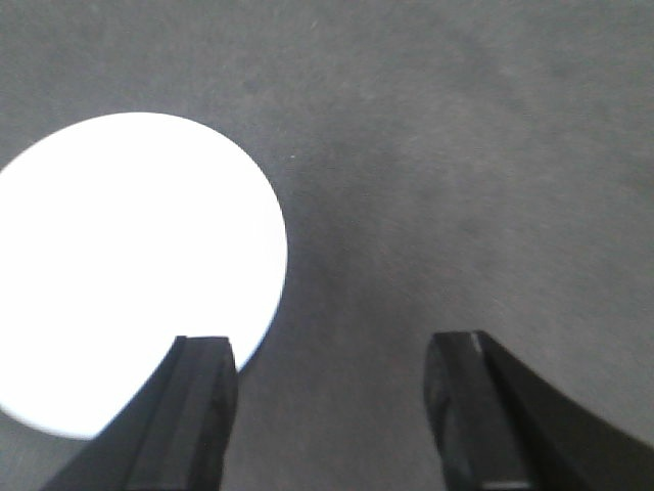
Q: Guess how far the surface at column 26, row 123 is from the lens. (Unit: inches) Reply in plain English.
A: The surface at column 26, row 123 sits about 13.2 inches away.
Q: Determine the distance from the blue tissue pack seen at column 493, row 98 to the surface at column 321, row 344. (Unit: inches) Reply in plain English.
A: No blue tissue pack in view, so I can't say.
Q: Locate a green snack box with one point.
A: I don't see any green snack box in this image.
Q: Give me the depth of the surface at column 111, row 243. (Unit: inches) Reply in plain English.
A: Depth: 11.9 inches.
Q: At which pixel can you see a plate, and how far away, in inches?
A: column 124, row 266, 11.8 inches
